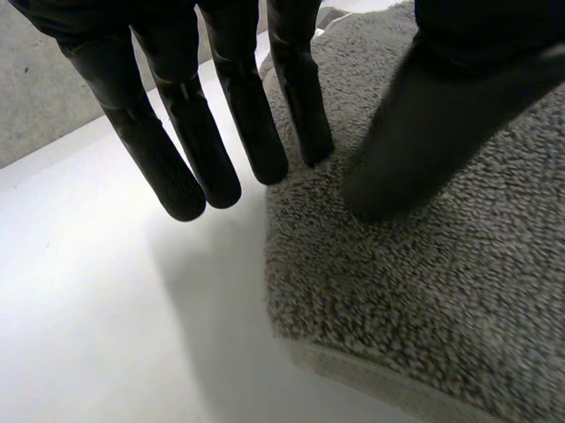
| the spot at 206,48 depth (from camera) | 0.60 metres |
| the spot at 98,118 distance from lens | 0.56 metres |
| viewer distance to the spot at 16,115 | 0.50 metres |
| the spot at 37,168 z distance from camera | 0.45 metres |
